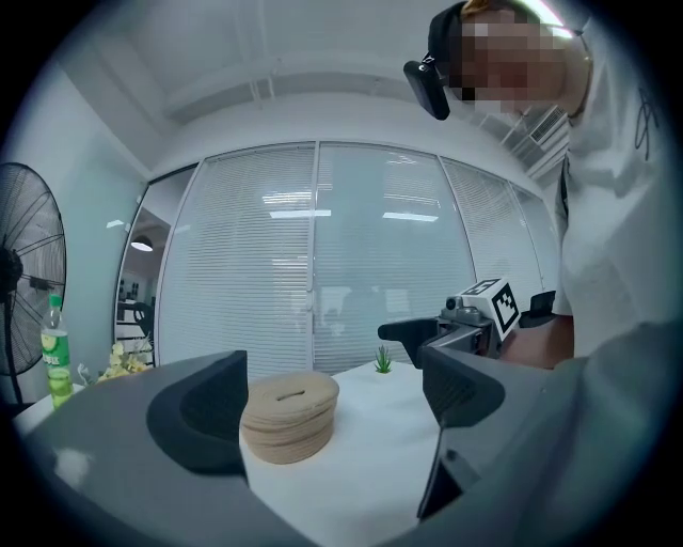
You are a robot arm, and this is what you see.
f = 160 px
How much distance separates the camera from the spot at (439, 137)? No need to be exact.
1.25 m.
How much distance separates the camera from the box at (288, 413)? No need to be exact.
0.19 m.
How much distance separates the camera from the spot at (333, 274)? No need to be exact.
0.85 m.
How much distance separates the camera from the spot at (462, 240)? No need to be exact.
0.96 m.
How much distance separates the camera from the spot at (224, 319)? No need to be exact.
0.77 m.
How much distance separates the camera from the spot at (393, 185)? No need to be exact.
1.02 m.
